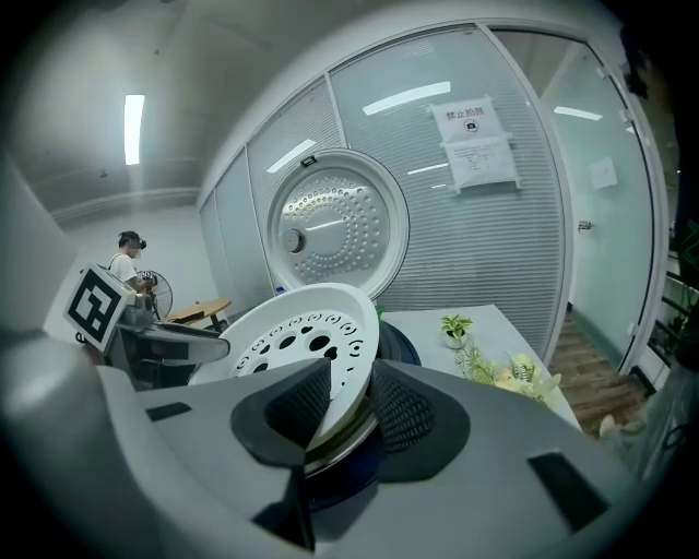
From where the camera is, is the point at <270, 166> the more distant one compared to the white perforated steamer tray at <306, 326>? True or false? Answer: true
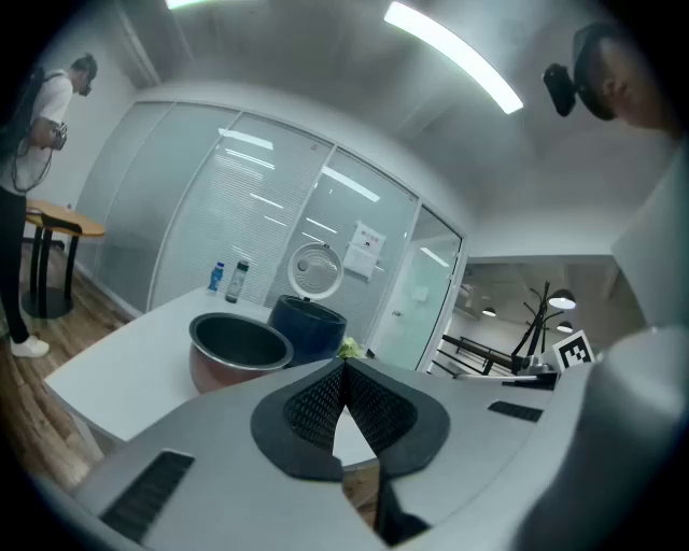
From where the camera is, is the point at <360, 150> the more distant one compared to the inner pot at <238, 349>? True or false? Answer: true
